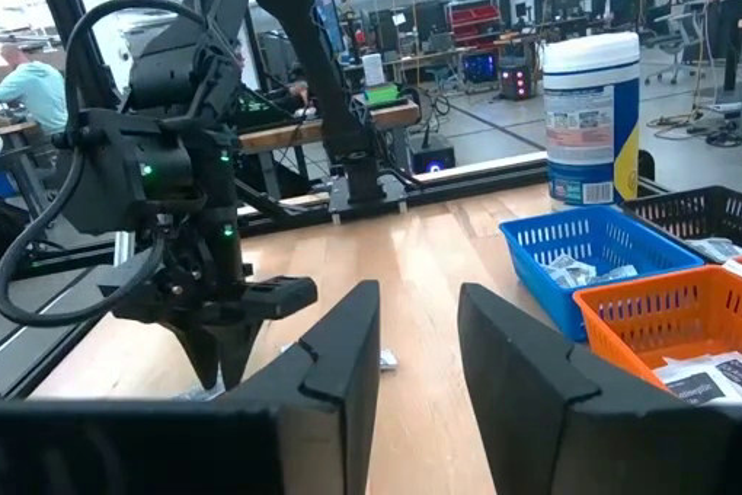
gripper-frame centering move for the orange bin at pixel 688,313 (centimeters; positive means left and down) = [-23, 13]
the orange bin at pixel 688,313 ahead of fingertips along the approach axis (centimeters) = 22
